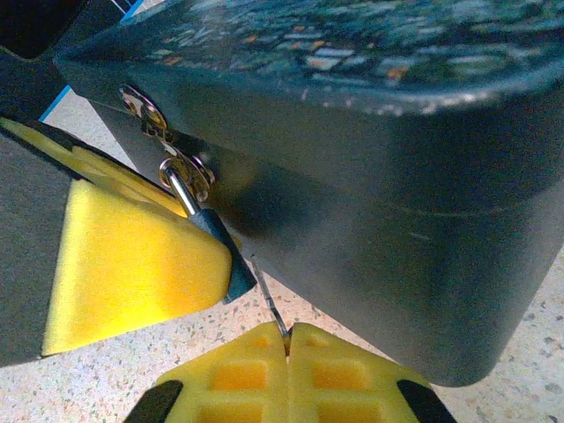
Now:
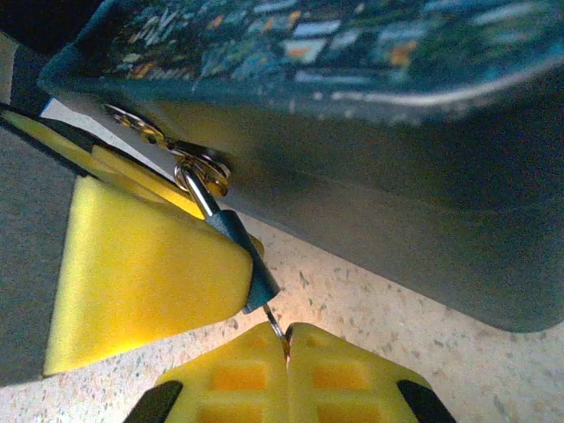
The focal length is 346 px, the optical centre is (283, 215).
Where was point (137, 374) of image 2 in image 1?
hidden
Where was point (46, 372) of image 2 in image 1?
moved
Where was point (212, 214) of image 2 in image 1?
moved
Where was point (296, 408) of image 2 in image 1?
on the gripper
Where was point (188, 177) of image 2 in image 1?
moved
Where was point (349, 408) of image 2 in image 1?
on the gripper
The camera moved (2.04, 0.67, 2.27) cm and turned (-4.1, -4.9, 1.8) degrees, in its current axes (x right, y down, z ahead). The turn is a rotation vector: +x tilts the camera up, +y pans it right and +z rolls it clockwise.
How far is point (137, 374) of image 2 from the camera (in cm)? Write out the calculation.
Same point in image 1: hidden, so can't triangulate
Depth ≈ 16.0 cm
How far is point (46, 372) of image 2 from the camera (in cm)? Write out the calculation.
Same point in image 1: it moved, so can't triangulate
Depth ≈ 6.0 cm
